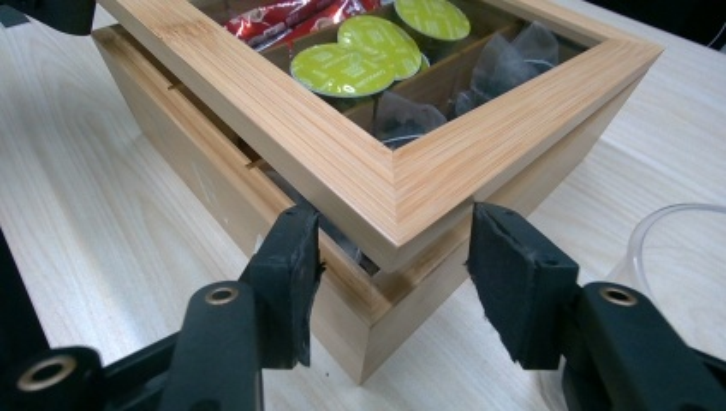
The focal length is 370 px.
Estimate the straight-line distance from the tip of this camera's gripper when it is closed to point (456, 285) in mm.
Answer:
94

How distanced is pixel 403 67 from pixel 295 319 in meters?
0.186

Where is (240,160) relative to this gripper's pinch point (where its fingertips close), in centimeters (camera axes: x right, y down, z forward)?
(-5.7, -2.4, 3.6)

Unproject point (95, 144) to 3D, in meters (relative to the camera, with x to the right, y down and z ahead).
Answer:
(-0.185, -0.042, 0.256)

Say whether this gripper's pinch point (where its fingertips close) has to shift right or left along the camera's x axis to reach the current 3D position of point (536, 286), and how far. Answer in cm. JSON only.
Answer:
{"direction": "right", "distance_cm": 2.3}

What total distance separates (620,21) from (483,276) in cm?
49.3

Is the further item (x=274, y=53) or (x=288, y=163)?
(x=274, y=53)

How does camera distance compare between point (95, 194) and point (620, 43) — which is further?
point (95, 194)

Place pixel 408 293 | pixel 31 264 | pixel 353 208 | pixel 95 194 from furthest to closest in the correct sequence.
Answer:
pixel 95 194, pixel 31 264, pixel 408 293, pixel 353 208

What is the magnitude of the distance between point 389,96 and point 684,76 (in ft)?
1.175

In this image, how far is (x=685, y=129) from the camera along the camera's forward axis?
0.307 metres

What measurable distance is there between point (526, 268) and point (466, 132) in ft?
0.180

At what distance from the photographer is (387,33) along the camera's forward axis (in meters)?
0.230

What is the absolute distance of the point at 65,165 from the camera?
0.242m

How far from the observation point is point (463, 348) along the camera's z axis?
0.183 m

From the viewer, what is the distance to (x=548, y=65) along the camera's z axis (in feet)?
0.709

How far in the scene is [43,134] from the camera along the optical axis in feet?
0.850

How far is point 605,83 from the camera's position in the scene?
170 millimetres

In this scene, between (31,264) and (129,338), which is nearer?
(129,338)

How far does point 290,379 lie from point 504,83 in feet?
0.611

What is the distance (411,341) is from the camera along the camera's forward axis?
7.22 inches

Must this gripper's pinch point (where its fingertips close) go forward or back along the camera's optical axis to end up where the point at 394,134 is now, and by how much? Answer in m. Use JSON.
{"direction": "forward", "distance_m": 0.077}

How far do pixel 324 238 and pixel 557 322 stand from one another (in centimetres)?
6.5

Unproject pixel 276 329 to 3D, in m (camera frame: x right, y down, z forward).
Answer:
(-0.016, 0.024, 0.071)

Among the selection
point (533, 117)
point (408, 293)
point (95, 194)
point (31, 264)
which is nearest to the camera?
point (408, 293)

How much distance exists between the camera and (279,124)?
102 millimetres

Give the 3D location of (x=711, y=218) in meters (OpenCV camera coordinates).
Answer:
(0.117, 0.004, 0.124)
